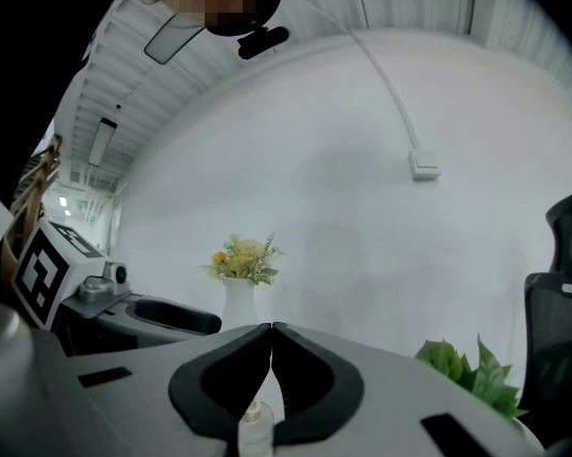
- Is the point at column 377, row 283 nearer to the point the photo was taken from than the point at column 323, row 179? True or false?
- True.
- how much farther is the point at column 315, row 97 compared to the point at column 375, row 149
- 14.4cm.
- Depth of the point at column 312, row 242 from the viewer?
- 52.7cm.
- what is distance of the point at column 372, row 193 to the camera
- 48.0cm.
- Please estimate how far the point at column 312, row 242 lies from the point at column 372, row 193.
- 25.0cm.
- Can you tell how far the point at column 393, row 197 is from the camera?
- 45.1cm.
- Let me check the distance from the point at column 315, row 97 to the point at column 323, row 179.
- 46.1cm.
